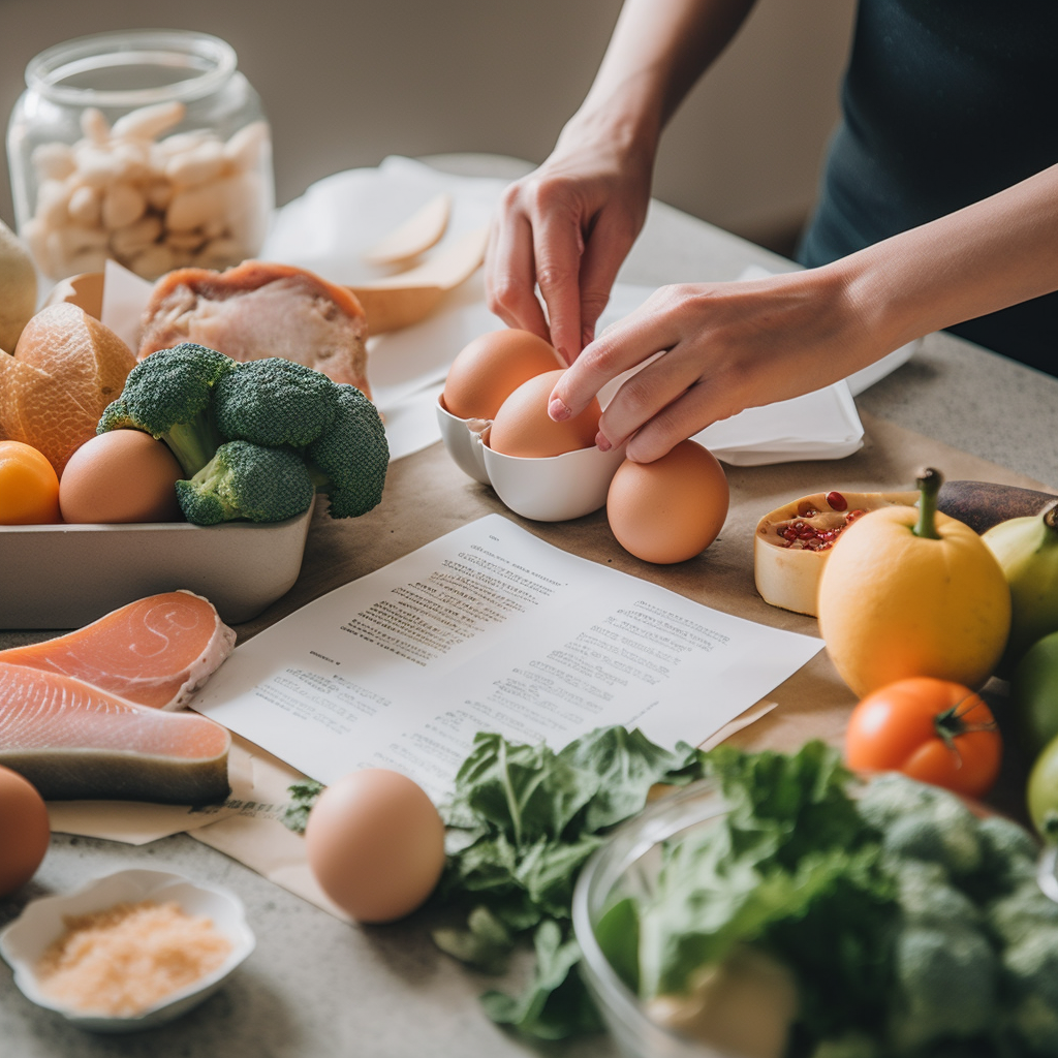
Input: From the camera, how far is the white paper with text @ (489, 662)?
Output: around 61.7 cm
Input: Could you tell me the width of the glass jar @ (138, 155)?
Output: around 12.8 cm
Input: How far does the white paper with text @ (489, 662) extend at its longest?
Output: around 23.6 cm
